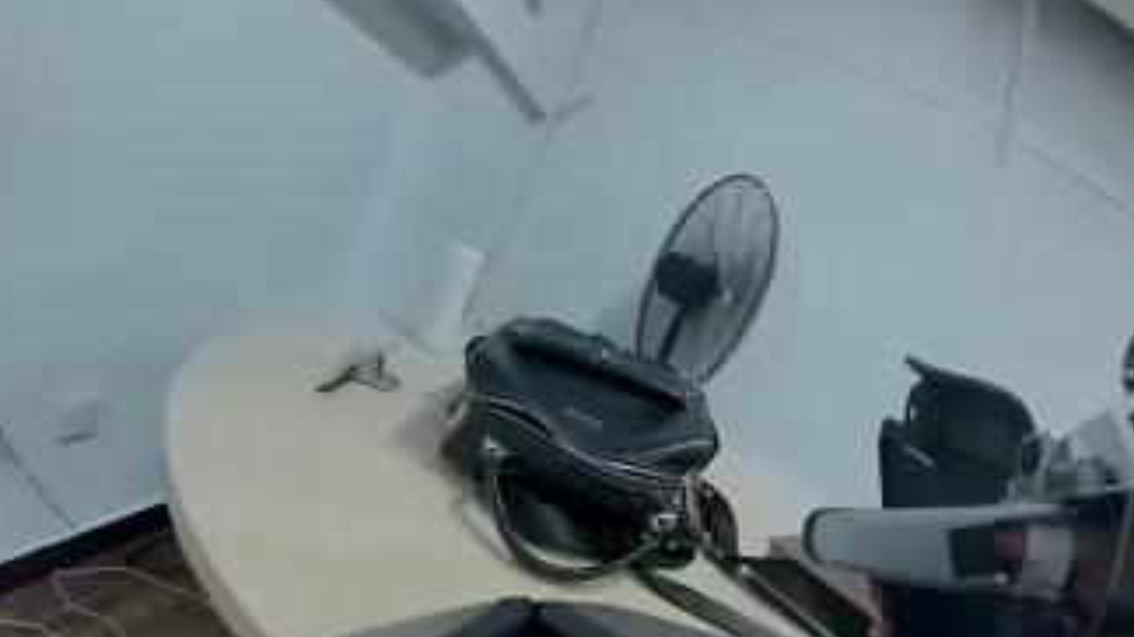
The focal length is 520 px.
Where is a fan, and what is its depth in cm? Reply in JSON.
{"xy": [715, 260], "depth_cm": 168.0}
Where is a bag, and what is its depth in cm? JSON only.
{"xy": [593, 442], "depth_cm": 42.4}
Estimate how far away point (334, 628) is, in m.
0.240
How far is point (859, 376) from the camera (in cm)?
173.9
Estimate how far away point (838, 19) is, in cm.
172.1
